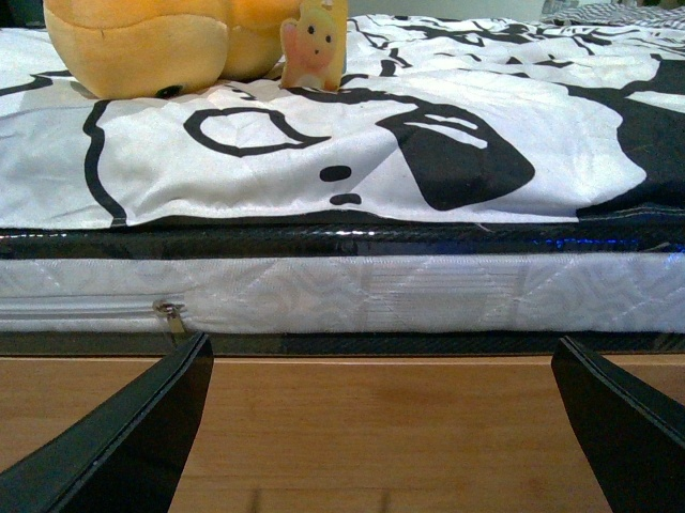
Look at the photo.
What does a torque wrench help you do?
It helps you tighten a bolt or nut to a set amount of torque.
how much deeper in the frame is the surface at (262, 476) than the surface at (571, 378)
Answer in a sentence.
The surface at (262, 476) is farther by 21.4 cm.
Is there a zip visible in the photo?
Yes, there is a zip on the left side of the white quilted fabric.
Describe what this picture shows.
A bed seen from the side, with a mattress on a wooden base, a black-and-white patterned cover and soft, toy-like objects on top, and dark gripper fingers at the lower corners.
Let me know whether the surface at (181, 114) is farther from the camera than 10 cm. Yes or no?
Yes.
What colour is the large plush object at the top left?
Orange-yellow.
